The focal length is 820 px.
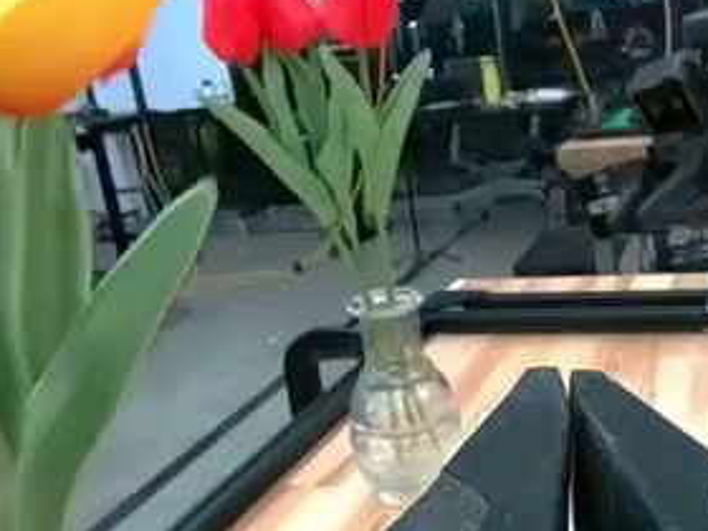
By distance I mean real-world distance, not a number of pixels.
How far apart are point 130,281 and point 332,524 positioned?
41.9 centimetres

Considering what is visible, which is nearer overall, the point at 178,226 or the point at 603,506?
the point at 603,506

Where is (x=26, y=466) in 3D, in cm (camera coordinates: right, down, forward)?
(-5.4, 3.4, 14.6)

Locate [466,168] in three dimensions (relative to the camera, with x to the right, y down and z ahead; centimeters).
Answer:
(68.2, -58.1, 486.2)

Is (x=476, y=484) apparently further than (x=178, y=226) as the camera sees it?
No

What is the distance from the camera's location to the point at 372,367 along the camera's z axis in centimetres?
52.9

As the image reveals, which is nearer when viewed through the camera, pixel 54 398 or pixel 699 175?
pixel 54 398

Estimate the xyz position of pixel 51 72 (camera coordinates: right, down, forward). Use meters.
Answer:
(-0.039, -0.025, 0.114)

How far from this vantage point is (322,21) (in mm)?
431

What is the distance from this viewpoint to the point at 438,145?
4.854 metres

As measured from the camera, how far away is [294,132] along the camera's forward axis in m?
0.457

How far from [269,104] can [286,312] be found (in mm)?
3607

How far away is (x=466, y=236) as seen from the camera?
4.674 metres

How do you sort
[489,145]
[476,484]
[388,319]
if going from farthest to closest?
[489,145] > [388,319] > [476,484]

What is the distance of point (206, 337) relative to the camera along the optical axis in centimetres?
385.6

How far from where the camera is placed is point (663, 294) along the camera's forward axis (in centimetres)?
79.0

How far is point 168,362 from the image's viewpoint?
3.595 metres

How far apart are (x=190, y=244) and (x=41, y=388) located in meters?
0.036

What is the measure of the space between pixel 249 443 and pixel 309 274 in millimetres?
1924

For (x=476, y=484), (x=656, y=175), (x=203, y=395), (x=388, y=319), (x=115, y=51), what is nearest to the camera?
(x=476, y=484)

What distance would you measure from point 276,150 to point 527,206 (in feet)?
15.394

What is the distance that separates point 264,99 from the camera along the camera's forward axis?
1.480ft

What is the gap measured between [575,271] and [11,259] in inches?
89.16
